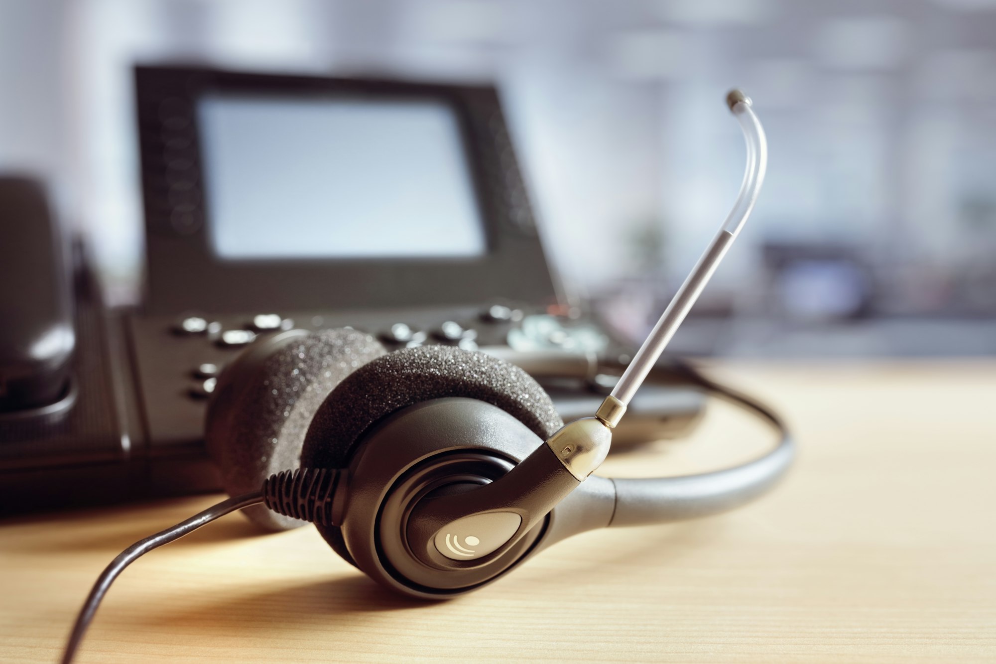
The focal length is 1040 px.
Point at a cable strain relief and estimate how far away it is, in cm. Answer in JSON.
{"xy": [305, 493], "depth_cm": 22.0}
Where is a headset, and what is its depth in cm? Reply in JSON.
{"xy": [451, 444], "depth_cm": 21.6}
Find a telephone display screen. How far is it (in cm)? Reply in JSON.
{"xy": [336, 180], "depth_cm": 41.8}
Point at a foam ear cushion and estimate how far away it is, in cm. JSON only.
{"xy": [412, 390], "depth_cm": 22.6}
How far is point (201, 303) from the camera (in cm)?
36.5
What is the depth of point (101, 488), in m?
0.292
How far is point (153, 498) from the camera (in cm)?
30.4
